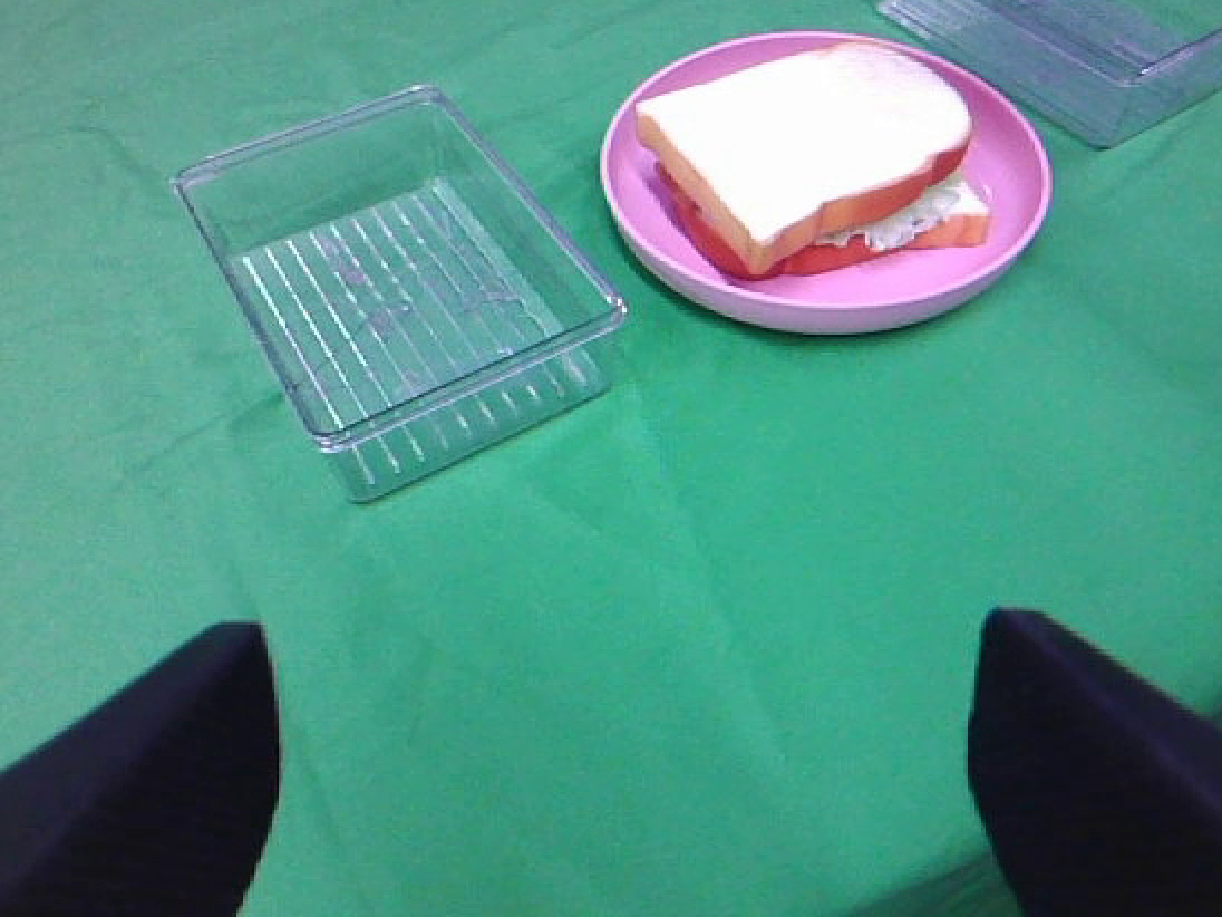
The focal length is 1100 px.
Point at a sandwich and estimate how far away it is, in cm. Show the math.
Position in the image: (810, 161)
Endpoints: (666, 190), (970, 131)
Size in the image = √((970 - 666)² + (190 - 131)²) = 310 px
Real size ≈ 14.0 cm
Depth = focal length × real size / size in the image = 1100 × 14.0 / 310 = 49.7 cm
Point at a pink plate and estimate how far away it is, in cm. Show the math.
Position in the image: (904, 286)
Endpoints: (603, 182), (1049, 182)
Size in the image = 1049 - 603 = 446 px
Real size ≈ 20.7 cm
Depth = focal length × real size / size in the image = 1100 × 20.7 / 446 = 51.1 cm
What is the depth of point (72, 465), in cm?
45.8
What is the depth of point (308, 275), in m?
0.528
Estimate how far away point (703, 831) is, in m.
0.354
